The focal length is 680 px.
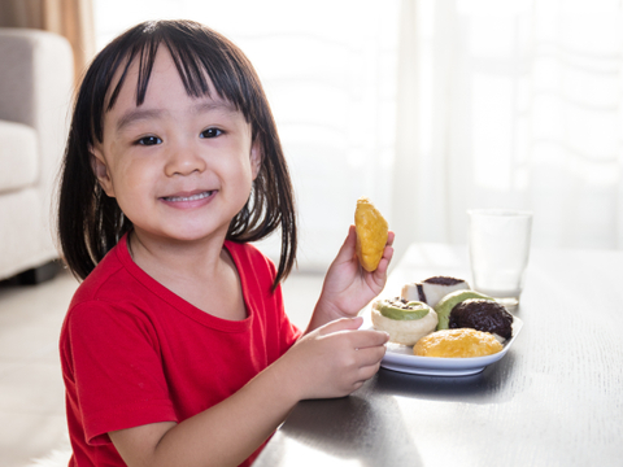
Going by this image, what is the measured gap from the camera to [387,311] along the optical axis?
58 centimetres

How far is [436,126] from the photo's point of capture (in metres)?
2.47

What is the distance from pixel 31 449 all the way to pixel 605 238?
6.46 feet

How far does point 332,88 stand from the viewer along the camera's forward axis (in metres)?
2.52

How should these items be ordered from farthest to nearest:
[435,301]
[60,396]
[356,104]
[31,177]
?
1. [356,104]
2. [31,177]
3. [60,396]
4. [435,301]

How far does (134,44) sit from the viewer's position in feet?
2.29

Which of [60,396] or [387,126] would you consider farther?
[387,126]

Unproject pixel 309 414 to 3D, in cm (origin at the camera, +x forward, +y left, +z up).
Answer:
(45, 0, -12)

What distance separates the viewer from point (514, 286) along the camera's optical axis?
2.51ft

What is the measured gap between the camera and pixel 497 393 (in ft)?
1.56

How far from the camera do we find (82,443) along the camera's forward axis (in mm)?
662

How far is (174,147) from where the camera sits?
2.22 ft

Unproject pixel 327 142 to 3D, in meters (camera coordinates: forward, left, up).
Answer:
(2.56, -0.06, 0.34)

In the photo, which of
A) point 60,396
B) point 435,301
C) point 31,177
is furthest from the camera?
point 31,177

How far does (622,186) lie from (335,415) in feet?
7.29

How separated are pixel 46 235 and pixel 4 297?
0.79 ft

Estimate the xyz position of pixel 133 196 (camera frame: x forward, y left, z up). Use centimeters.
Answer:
(68, 17, 4)

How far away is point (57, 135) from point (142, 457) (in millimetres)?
1906

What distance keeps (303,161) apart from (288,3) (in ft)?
1.90

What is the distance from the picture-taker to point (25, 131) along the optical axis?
81.0 inches

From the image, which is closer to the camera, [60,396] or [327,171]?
[60,396]

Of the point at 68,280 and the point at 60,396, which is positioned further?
the point at 68,280

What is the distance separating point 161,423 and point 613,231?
2.16 metres
